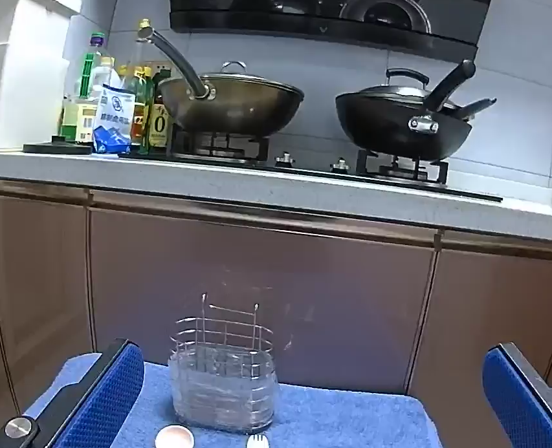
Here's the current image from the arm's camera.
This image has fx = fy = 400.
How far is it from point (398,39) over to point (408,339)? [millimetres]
805 mm

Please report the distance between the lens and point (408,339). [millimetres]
599 mm

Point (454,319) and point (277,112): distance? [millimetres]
526 mm

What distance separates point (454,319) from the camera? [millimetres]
587 mm

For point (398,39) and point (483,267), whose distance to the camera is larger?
point (398,39)

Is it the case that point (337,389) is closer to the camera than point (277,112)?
yes

